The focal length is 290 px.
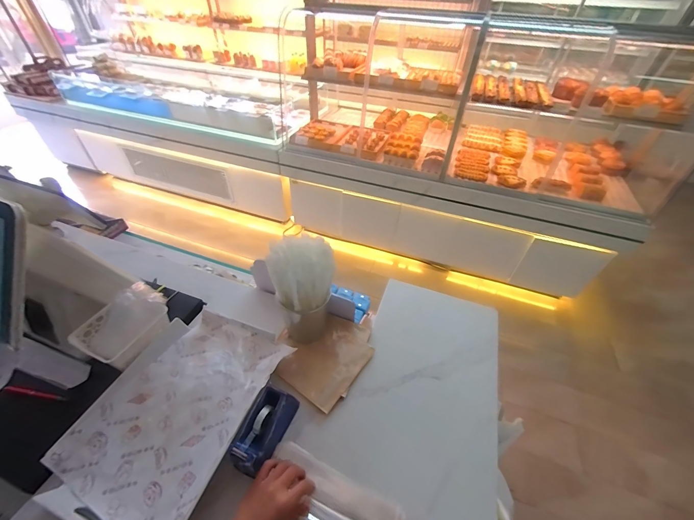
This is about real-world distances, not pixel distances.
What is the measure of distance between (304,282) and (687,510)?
1.832m

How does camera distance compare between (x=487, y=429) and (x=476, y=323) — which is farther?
(x=476, y=323)

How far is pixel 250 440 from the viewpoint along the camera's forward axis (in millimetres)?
486

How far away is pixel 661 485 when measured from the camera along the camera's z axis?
1.221 m

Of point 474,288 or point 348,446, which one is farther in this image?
point 474,288

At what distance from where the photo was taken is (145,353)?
0.626m

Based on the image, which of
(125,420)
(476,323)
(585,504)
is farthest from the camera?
(585,504)

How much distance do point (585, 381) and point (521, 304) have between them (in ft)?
1.930

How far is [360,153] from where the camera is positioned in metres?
1.756

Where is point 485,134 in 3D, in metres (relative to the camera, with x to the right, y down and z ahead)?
(0.969, -0.883, 2.060)

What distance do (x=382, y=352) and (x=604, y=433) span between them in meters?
1.447

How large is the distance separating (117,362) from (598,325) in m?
2.295

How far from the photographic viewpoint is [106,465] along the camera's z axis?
507mm

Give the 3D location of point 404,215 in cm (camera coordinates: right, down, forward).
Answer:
(37.5, -28.9, 189.8)

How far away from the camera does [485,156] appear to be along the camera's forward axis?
6.091 feet

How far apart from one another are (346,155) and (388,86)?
46.4 centimetres

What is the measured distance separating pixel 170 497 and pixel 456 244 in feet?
6.221

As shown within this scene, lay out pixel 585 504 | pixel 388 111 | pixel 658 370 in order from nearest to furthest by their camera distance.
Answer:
pixel 585 504
pixel 658 370
pixel 388 111

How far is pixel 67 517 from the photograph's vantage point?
44.7cm

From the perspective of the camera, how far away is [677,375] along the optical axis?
1645 millimetres

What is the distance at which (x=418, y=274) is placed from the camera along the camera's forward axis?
2.188 meters

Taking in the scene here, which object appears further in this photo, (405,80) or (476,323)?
(405,80)

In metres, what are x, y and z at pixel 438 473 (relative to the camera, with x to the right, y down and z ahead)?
(0.161, 0.378, 0.519)
